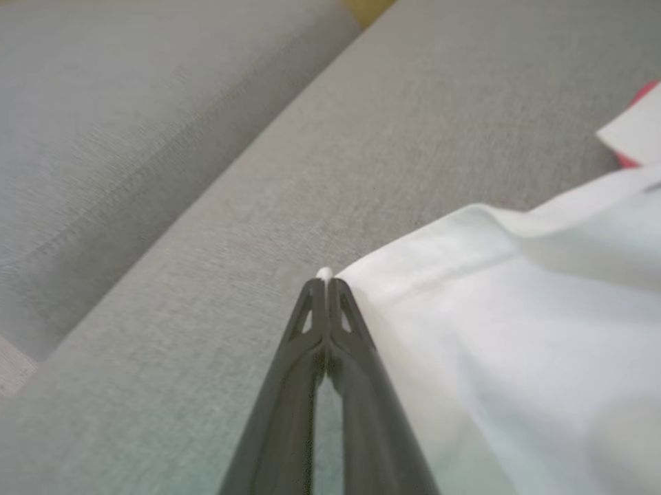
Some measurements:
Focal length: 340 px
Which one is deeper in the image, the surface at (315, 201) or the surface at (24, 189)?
The surface at (24, 189)

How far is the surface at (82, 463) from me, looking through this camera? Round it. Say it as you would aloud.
Five inches

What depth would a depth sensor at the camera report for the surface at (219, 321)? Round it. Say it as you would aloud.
Six inches

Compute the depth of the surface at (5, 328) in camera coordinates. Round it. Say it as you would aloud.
Ten inches

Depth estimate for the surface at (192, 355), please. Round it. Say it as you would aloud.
Five inches

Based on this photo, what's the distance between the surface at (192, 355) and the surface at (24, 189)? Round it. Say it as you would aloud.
Eleven inches

